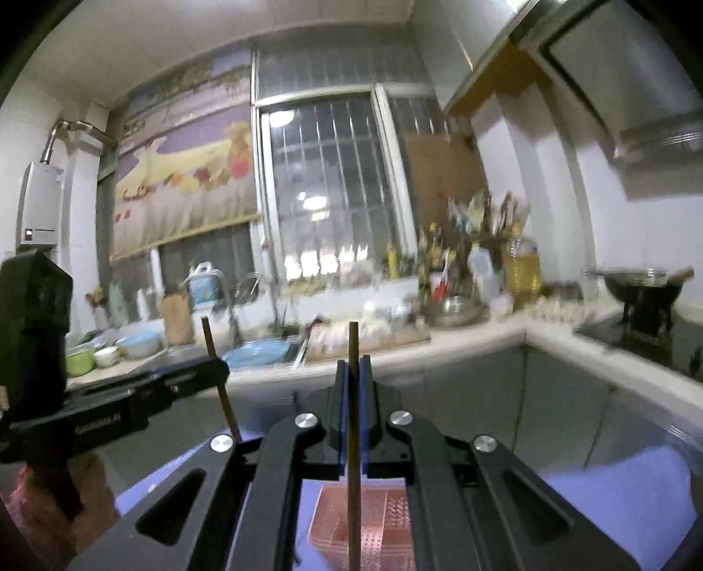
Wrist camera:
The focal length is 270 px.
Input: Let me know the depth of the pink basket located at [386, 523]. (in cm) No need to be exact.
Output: 25 cm
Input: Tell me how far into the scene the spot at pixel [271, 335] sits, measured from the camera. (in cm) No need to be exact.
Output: 116 cm
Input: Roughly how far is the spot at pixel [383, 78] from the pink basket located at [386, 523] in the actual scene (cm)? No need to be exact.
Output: 193 cm
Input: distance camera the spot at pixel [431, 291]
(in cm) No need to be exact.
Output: 121 cm
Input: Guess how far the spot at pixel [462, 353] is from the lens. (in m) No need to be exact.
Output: 0.75 m
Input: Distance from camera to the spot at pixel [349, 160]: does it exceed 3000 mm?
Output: no
